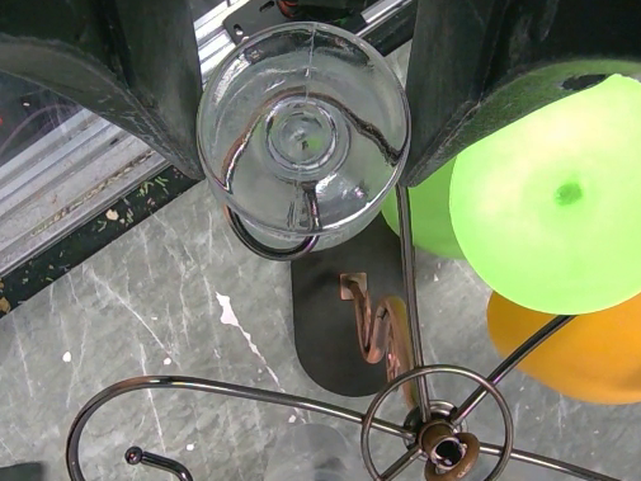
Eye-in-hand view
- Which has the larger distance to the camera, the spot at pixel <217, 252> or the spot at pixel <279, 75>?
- The spot at pixel <217, 252> lies farther out.
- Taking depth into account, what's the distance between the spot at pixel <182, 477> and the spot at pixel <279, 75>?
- 133 millimeters
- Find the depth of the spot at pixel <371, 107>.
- I'd say 137 millimeters.
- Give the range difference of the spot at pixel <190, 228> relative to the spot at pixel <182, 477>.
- The spot at pixel <190, 228> sits 332 millimeters further back.
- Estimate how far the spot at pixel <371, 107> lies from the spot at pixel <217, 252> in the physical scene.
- I get 383 millimeters.
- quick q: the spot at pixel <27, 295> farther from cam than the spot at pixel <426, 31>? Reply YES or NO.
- YES.
